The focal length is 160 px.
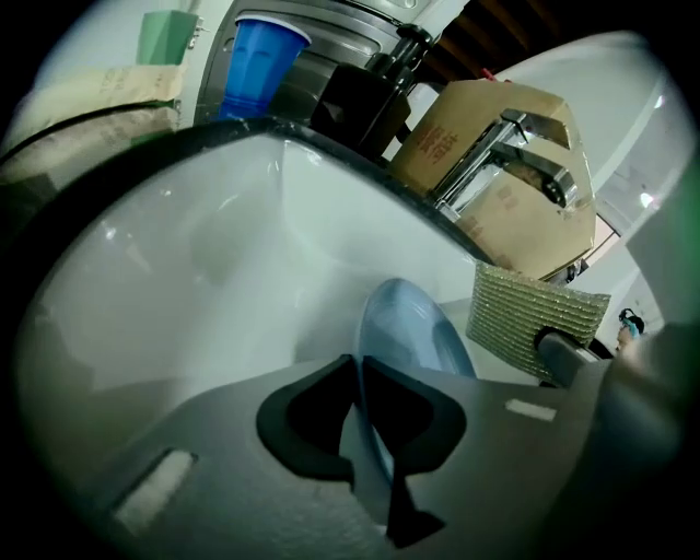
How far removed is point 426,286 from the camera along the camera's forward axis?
0.243 m

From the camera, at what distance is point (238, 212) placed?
0.338 feet

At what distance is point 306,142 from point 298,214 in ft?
0.237

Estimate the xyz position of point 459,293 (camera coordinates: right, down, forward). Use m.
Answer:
(0.184, 0.032, 0.254)

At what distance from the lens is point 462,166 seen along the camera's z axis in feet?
0.552

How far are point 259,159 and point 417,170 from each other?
0.420 metres

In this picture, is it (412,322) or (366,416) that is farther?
(412,322)

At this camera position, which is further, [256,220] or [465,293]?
[465,293]

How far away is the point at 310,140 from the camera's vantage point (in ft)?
0.379

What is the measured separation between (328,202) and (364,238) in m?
0.058

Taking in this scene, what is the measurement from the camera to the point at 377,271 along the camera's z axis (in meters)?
0.223

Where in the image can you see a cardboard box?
[457,123]

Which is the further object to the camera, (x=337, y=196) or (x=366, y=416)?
(x=337, y=196)

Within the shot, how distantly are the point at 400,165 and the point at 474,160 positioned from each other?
0.397 m

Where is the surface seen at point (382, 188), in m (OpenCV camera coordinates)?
(0.029, -0.086, 0.151)

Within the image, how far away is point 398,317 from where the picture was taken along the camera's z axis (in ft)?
0.522

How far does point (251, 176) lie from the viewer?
9.9cm

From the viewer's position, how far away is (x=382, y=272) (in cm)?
22.4
